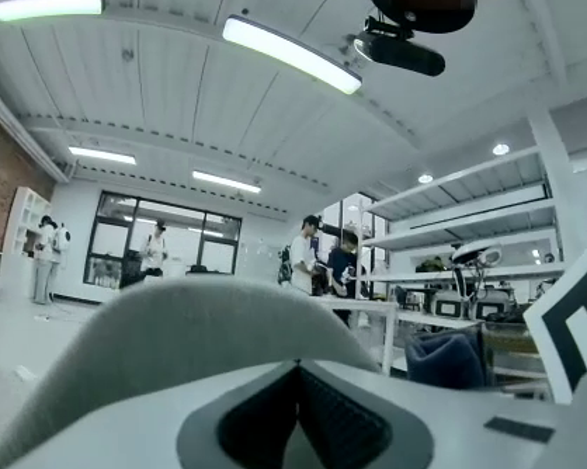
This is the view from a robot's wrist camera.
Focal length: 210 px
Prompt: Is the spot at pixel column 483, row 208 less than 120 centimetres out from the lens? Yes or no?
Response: no

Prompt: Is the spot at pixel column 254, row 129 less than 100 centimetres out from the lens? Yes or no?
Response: no

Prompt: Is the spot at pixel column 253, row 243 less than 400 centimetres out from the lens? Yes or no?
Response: no

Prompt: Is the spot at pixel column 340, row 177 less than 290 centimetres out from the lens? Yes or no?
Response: no

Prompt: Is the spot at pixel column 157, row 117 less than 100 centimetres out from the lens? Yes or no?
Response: no

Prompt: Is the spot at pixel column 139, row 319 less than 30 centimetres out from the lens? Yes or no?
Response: yes

